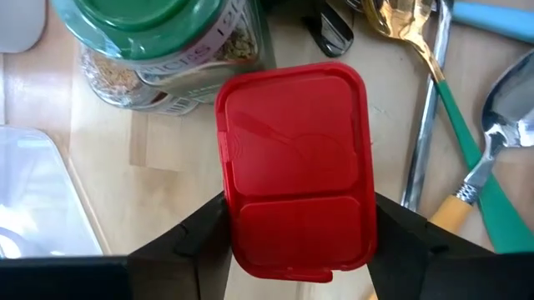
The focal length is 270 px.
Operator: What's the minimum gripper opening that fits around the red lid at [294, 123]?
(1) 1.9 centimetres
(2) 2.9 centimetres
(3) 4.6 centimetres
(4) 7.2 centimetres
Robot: (3)
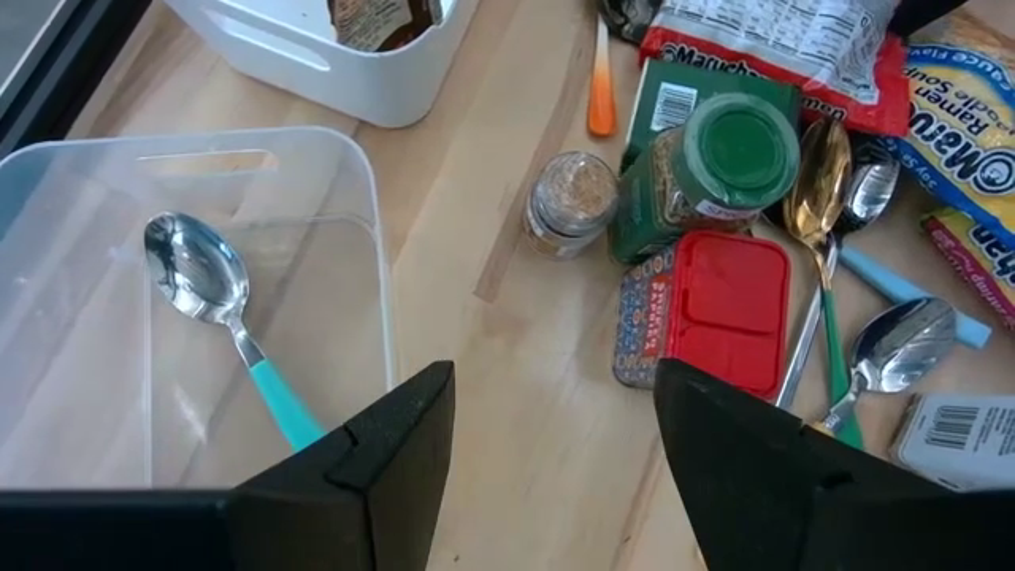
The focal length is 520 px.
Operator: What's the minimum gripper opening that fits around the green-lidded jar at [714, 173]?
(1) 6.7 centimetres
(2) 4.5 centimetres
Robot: (2)
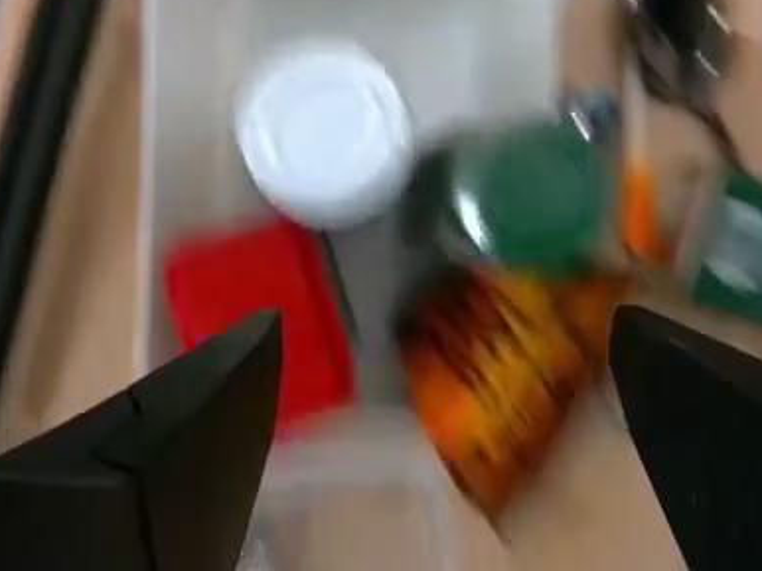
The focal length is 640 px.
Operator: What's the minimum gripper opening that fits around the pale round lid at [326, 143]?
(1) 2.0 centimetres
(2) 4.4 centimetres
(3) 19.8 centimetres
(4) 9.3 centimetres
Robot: (2)
